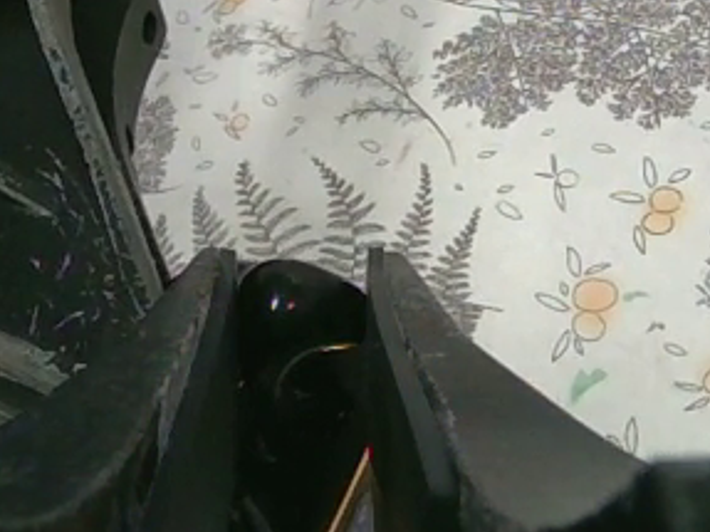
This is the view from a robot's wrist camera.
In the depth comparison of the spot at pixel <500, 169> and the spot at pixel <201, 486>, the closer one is the spot at pixel <201, 486>.
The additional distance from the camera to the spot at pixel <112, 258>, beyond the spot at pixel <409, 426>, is 6.1 cm.
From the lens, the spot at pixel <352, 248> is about 36.2 cm away.
